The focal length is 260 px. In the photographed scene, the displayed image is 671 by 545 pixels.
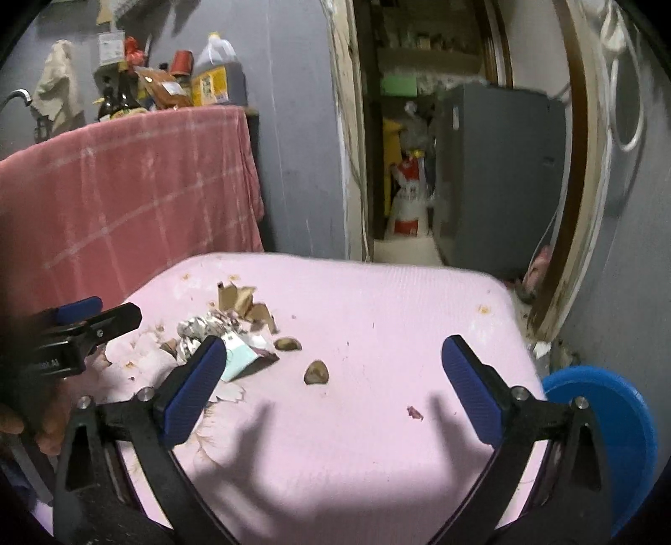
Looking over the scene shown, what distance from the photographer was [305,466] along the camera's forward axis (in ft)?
0.36

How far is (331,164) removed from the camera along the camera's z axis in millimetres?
595

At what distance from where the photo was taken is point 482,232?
3.002 ft

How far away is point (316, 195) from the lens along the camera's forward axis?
646mm

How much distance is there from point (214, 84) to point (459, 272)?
0.65 m

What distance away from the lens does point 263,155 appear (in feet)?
2.01

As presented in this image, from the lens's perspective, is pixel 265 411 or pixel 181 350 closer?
pixel 265 411

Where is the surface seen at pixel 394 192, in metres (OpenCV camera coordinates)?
(0.388, -0.444, 1.481)

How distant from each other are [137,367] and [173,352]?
0.132 ft

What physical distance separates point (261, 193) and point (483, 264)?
0.94 metres

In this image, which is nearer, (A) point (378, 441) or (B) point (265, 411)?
(A) point (378, 441)

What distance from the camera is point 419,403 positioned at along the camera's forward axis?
0.462 ft

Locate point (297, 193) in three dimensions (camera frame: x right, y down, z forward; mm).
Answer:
(-85, -189, 651)

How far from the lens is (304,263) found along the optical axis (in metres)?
0.32

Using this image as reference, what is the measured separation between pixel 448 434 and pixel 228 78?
71.7cm

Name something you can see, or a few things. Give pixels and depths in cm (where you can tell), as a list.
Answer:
- blue tub (609, 438)
- pink cover (377, 310): 23.1 cm
- brown scraps (241, 299): 23.1 cm

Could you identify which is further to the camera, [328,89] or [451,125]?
[451,125]

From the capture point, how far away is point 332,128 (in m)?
0.55
